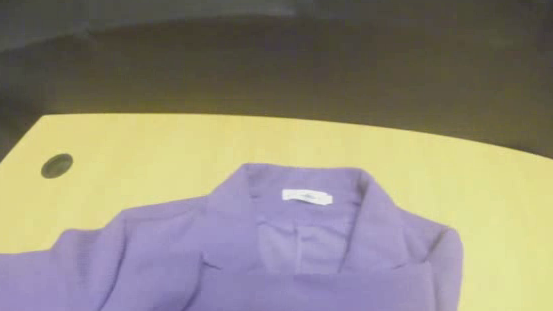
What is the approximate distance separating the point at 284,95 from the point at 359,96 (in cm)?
11.2

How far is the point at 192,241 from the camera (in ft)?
1.012

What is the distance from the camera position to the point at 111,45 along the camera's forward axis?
41.7 centimetres

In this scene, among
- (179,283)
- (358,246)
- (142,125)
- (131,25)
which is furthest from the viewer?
(142,125)

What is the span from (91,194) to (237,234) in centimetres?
22.1

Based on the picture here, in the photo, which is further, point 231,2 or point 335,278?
point 231,2

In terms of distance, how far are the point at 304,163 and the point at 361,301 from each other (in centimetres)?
22.4

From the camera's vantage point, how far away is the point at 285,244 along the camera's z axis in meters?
0.324

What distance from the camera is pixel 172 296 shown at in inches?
9.12

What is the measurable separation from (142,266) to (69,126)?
40.3cm

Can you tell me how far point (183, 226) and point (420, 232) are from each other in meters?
0.265

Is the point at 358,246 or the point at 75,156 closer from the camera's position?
the point at 358,246

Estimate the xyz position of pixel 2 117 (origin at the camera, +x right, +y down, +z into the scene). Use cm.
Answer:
(-64.5, -13.4, 56.7)

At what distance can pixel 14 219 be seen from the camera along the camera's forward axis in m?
0.327

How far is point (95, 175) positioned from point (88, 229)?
0.370 ft

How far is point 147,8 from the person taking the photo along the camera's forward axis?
1.216ft

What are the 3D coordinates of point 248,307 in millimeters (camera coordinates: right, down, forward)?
(-16, 150, 255)

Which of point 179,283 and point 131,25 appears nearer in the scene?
point 179,283

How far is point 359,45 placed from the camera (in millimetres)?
388

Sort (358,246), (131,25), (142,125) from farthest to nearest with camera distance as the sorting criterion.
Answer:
(142,125) → (131,25) → (358,246)

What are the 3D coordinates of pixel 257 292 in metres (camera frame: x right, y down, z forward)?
(-0.010, 0.139, 0.268)

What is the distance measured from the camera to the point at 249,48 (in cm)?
41.7

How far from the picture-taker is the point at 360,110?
0.478 metres
